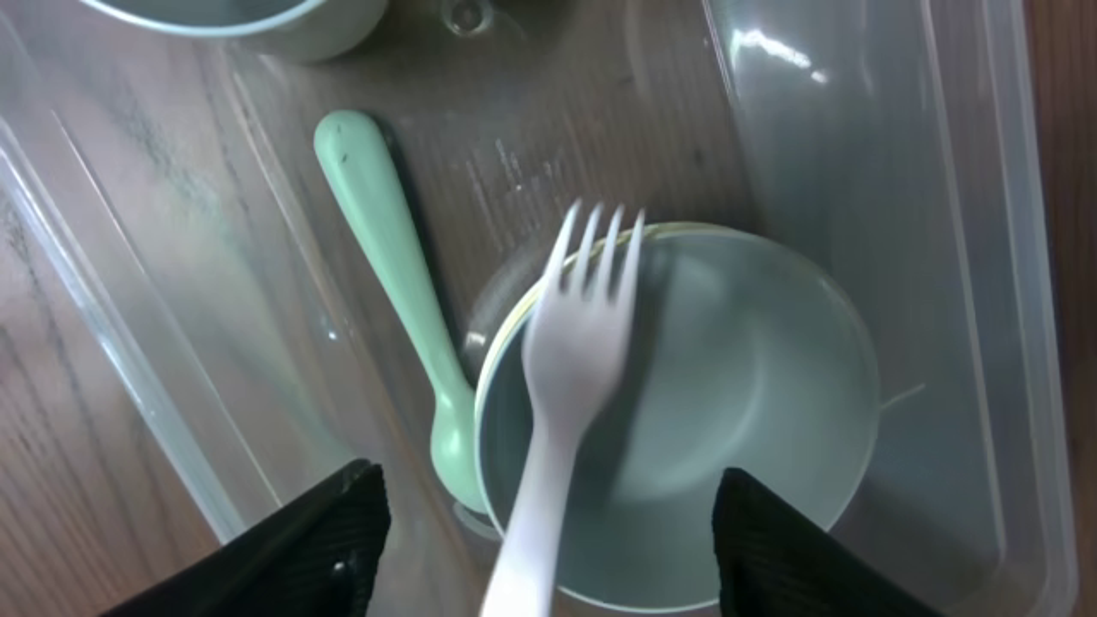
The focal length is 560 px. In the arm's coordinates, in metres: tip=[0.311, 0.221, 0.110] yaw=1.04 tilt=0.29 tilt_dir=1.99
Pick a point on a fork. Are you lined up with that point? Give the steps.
Fork: pixel (580, 323)
Where the gripper would land: (506, 390)
Gap right in the image ≈ 0.019 m
Gap up in the image ≈ 0.021 m
Image right, in the arm's axes = (cos(yaw), sin(yaw)) = (cos(1.04), sin(1.04)) = (0.506, 0.862)
Image up, in the arm's axes = (-sin(yaw), cos(yaw)) = (-0.862, 0.506)
Move = gap right * image right + gap up * image up = 0.019 * (0.506, 0.862) + 0.021 * (-0.862, 0.506) = (-0.008, 0.027) m
Target = tip + move = (0.311, 0.221) + (-0.008, 0.027) = (0.303, 0.248) m
Distance to move = sqrt((-0.008)^2 + 0.027^2) = 0.028 m
Lined up (within 0.02 m)? 0.028 >= 0.02, so no
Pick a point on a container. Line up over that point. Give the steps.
Container: pixel (794, 120)
Where the gripper would land: (506, 390)
Gap right in the image ≈ 0.114 m
Gap up in the image ≈ 0.082 m
Image right, in the arm's axes = (cos(yaw), sin(yaw)) = (cos(1.04), sin(1.04)) = (0.506, 0.862)
Image up, in the arm's axes = (-sin(yaw), cos(yaw)) = (-0.862, 0.506)
Move = gap right * image right + gap up * image up = 0.114 * (0.506, 0.862) + 0.082 * (-0.862, 0.506) = (-0.013, 0.140) m
Target = tip + move = (0.311, 0.221) + (-0.013, 0.140) = (0.298, 0.361) m
Distance to move = sqrt((-0.013)^2 + 0.140^2) = 0.141 m
Lined up before the move (within 0.02 m)? 0.141 >= 0.02, so no
